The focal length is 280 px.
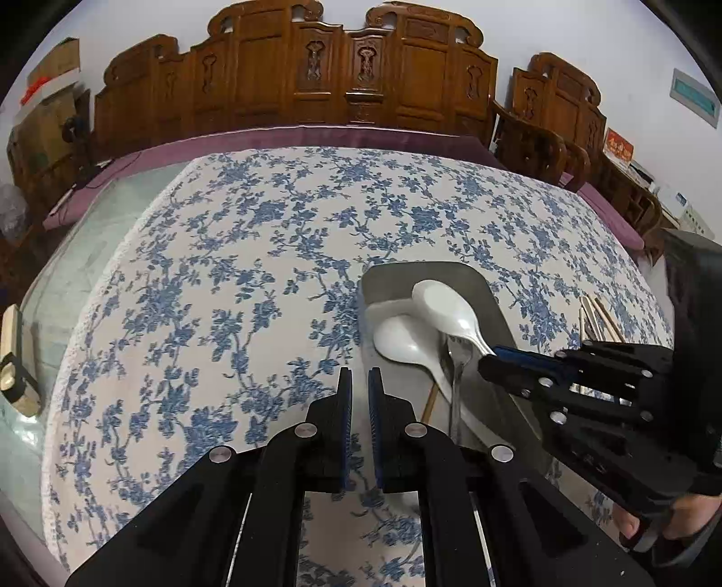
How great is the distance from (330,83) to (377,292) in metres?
1.115

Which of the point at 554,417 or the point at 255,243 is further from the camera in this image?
the point at 255,243

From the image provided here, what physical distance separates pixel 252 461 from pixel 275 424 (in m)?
0.147

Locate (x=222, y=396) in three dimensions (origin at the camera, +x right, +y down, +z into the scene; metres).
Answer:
(-0.120, 0.078, 0.211)

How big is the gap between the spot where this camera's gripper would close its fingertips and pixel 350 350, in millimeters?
121

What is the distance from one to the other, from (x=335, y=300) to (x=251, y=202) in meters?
0.234

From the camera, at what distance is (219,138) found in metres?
0.876

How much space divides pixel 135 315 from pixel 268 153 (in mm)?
432

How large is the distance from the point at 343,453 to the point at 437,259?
0.300 metres

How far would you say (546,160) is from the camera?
0.660 m

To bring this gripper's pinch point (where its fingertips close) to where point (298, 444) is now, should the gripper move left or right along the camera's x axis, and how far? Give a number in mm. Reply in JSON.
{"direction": "left", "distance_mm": 18}

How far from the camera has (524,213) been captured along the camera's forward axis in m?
0.451

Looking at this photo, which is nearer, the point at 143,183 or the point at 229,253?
the point at 229,253

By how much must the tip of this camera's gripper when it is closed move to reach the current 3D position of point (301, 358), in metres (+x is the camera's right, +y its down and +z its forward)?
(-0.053, 0.011, 0.112)

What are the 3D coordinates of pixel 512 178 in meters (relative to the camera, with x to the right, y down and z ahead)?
(0.373, -0.316, 0.556)

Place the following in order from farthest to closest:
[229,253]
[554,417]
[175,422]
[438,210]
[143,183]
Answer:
[143,183], [438,210], [229,253], [175,422], [554,417]

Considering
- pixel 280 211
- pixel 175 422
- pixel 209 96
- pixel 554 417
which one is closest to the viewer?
pixel 554 417

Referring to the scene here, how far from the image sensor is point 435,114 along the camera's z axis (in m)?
0.975

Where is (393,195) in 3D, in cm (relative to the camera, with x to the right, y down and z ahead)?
(5.4, -18.2, 42.3)

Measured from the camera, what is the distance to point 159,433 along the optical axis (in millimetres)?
179

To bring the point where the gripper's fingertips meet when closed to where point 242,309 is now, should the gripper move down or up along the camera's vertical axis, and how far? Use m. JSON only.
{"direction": "up", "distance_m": 0.032}

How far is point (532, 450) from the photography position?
172 mm

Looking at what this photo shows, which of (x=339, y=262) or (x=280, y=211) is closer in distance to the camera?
(x=339, y=262)

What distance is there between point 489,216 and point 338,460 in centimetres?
46.4

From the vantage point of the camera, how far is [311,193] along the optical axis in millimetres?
409

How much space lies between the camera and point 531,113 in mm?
929

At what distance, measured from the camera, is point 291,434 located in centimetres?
7.7
